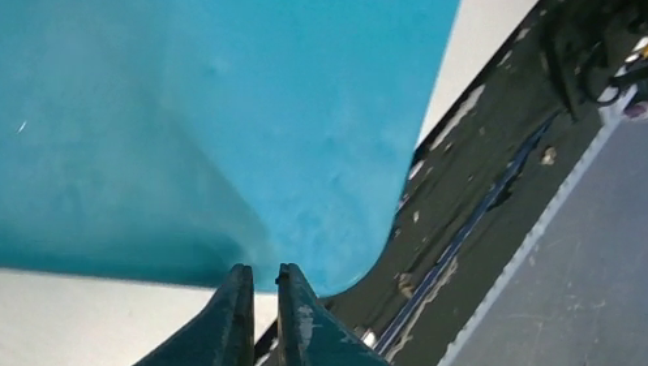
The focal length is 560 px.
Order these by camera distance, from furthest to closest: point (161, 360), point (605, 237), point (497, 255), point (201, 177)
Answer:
1. point (605, 237)
2. point (497, 255)
3. point (201, 177)
4. point (161, 360)

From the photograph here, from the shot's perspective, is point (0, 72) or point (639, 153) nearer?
point (0, 72)

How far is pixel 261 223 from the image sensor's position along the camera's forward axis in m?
0.166

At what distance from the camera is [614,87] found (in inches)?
15.10

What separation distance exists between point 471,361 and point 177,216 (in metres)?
0.259

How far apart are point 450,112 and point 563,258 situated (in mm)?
178

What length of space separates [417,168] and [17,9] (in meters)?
0.197

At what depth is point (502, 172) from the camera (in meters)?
0.335

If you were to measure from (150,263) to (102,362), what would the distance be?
0.190ft

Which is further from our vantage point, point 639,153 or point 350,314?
point 639,153

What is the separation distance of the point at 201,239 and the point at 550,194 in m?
0.275

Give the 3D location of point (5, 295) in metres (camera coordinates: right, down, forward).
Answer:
(-0.101, 0.036, 0.169)

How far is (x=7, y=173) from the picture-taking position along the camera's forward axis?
0.469 feet

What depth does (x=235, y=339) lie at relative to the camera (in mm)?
92

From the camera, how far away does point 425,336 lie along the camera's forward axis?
320 millimetres

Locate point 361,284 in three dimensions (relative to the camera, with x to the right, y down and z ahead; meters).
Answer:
(0.018, 0.050, 0.281)

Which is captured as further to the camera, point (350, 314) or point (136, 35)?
point (350, 314)

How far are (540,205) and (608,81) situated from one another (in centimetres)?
8.9

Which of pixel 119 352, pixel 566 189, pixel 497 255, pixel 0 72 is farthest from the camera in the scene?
pixel 566 189

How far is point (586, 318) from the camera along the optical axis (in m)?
0.460

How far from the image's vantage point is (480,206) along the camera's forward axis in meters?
0.328

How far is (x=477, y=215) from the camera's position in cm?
32.6

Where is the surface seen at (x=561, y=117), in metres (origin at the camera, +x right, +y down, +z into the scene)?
(0.144, -0.040, 0.360)
